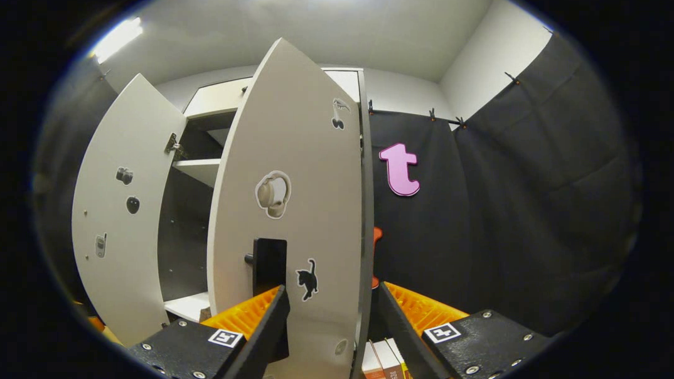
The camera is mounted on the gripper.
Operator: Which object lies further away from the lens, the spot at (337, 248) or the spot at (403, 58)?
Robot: spot at (403, 58)
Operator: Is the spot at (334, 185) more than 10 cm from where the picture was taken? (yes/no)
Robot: yes
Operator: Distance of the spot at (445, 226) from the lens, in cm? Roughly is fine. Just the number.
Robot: 74
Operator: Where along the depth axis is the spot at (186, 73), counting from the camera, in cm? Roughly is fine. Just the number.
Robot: 146
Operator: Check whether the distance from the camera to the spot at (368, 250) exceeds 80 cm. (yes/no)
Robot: no
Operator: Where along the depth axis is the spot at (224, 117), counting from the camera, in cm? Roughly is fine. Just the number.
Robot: 45
